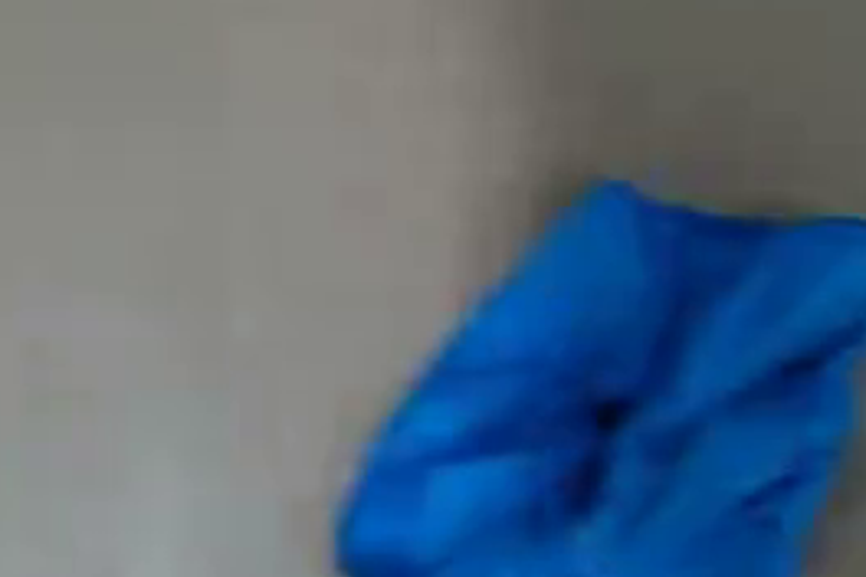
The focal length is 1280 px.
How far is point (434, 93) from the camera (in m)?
0.424
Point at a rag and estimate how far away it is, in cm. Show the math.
Location: (628, 404)
Edges: (438, 352), (833, 484)
Size in pixels = √((833 - 438)² + (484 - 352)²) = 416 px
Physical size ≈ 14.4 cm
Depth = focal length · physical size / size in pixels = 1280 · 14.4 / 416 = 44.3 cm
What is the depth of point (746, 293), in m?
0.424
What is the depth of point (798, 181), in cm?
43.5
